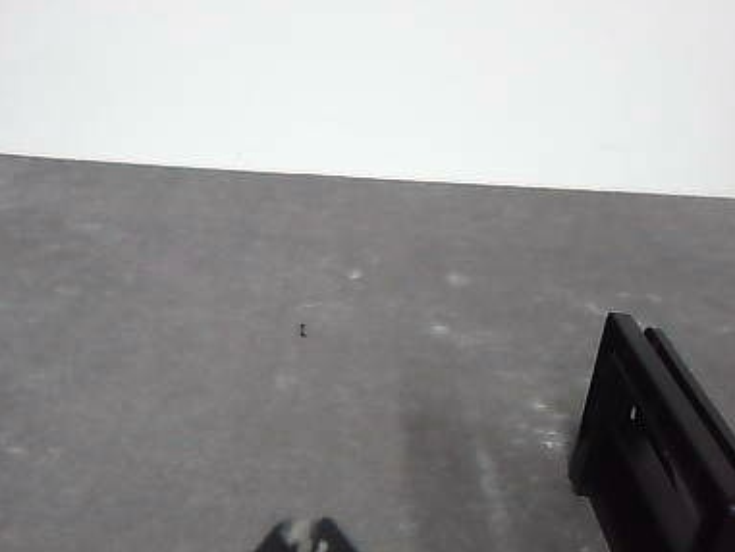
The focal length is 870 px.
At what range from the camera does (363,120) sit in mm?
710

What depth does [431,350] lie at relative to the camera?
46.6cm

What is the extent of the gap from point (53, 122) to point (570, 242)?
417mm

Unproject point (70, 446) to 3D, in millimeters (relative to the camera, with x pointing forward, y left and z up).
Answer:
(362, 126, -73)

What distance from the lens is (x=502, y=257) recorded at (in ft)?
1.948

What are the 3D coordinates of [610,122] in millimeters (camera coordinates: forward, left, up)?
(713, -189, 119)

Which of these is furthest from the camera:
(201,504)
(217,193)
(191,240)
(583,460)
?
(217,193)

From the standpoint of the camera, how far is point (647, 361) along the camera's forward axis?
0.306 metres

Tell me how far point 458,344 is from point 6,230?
1.036ft

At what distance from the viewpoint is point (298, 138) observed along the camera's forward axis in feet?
2.346

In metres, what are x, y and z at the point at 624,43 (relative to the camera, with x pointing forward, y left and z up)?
(0.689, -0.191, 0.173)

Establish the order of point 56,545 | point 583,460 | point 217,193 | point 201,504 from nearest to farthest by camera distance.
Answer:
point 56,545 < point 201,504 < point 583,460 < point 217,193

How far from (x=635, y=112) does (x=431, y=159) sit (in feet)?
0.524

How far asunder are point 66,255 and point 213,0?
24.3 centimetres

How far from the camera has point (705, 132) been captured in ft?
2.351

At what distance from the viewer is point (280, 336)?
1.532 feet

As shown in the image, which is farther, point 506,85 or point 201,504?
point 506,85

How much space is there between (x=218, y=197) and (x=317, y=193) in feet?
0.253

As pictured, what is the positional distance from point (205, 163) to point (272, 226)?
137 millimetres

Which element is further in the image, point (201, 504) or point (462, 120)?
point (462, 120)

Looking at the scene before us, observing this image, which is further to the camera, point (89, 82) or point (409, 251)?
point (89, 82)

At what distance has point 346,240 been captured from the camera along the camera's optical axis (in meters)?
0.604

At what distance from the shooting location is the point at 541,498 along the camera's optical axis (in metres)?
0.357
